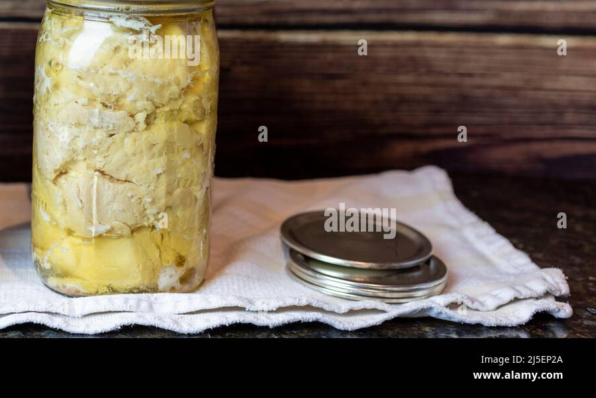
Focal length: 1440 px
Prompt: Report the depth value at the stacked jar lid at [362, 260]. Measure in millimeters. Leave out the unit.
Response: 793

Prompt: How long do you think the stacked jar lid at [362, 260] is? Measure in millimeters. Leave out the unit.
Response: 91

